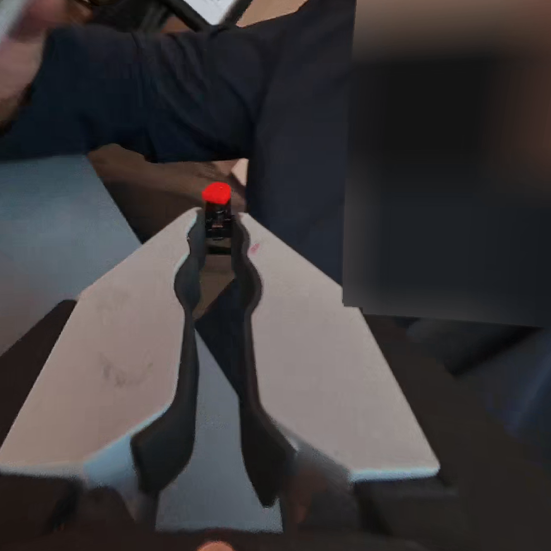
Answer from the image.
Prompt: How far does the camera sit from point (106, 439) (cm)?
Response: 6.6 centimetres

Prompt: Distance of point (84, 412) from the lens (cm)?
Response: 6.9 centimetres

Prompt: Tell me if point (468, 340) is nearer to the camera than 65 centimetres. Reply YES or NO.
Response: YES

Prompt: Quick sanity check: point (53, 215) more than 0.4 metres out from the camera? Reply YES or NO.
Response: NO

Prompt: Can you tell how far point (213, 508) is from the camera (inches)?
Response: 7.4 inches

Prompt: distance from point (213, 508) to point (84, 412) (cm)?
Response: 14.1 centimetres

